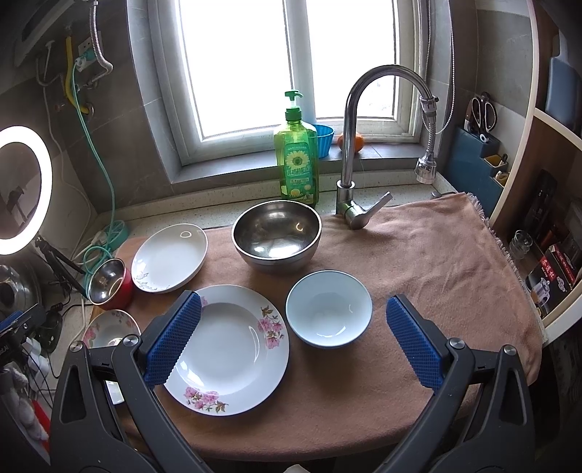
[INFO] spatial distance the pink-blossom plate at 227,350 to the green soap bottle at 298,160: 38 cm
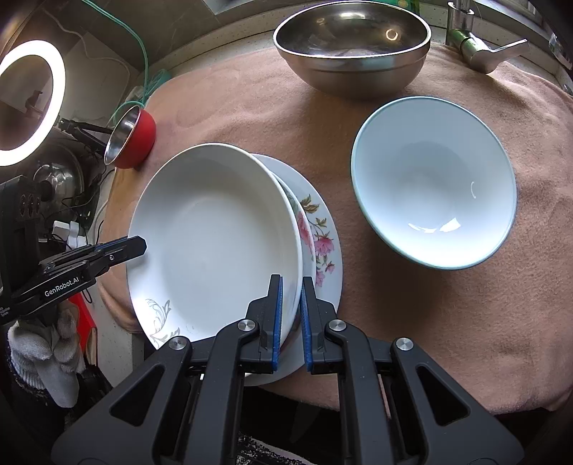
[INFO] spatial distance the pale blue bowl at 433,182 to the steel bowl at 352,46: 16 cm
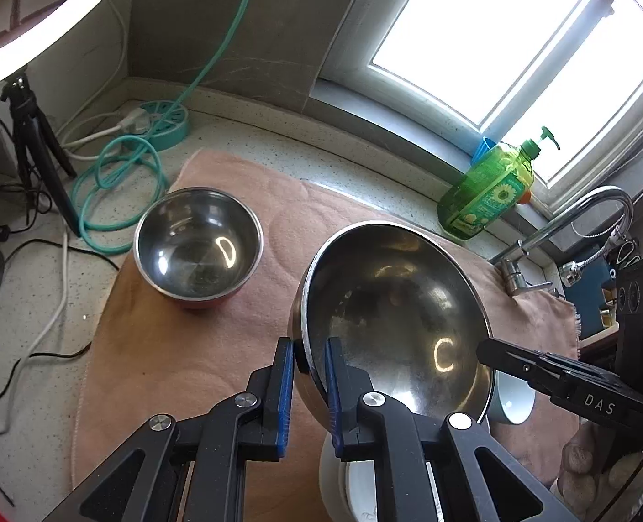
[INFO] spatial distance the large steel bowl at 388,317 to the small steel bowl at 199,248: 18 cm
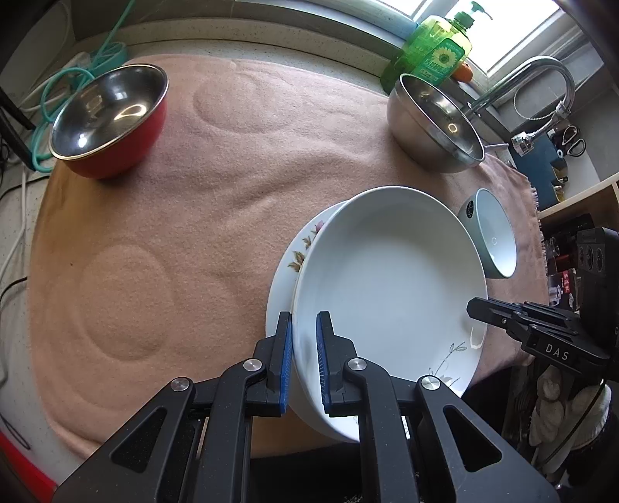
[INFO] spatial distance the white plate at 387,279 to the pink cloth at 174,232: 16 cm
